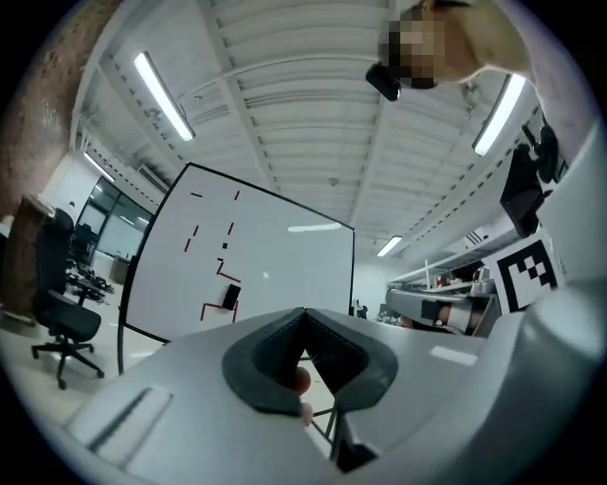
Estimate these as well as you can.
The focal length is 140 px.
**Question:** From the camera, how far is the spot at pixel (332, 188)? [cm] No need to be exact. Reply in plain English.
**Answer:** Looking through the camera, the spot at pixel (332, 188) is about 240 cm away.

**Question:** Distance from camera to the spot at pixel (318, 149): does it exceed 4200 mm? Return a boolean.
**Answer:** False

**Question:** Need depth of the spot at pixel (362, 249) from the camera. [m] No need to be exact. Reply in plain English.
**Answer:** The camera is separated from the spot at pixel (362, 249) by 4.24 m.

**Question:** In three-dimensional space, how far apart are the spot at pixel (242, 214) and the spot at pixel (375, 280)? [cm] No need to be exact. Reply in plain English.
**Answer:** The actual distance between the spot at pixel (242, 214) and the spot at pixel (375, 280) is close to 430 cm.

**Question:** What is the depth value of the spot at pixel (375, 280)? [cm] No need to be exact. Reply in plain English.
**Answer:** The distance between the lens and the spot at pixel (375, 280) is 393 cm.

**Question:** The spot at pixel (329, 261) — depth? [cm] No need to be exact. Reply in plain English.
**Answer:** From where the picture was taken, the spot at pixel (329, 261) is about 88 cm away.

